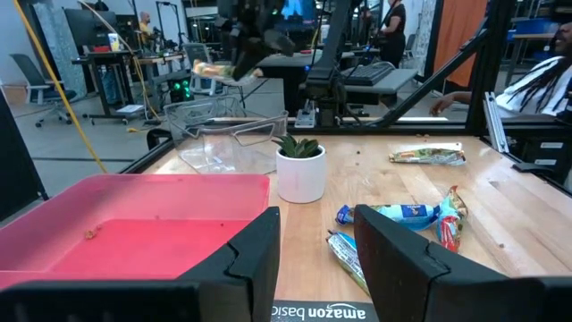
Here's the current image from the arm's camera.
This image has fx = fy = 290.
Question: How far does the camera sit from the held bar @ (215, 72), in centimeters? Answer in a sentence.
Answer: Seen from the camera, the held bar @ (215, 72) lies at a depth of 52.7 centimeters.

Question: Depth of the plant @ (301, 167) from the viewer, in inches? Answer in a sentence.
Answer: From the lens, the plant @ (301, 167) is about 16.4 inches away.

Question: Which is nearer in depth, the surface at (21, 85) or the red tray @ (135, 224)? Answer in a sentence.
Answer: From the camera's viewpoint, the closer of the surface at (21, 85) and the red tray @ (135, 224) is the red tray @ (135, 224).

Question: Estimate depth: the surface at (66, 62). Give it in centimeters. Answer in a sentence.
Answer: The estimated depth of the surface at (66, 62) from the camera is 470.6 centimeters.

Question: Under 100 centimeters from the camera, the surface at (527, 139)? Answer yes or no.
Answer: yes

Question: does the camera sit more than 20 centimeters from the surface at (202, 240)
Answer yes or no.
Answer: yes

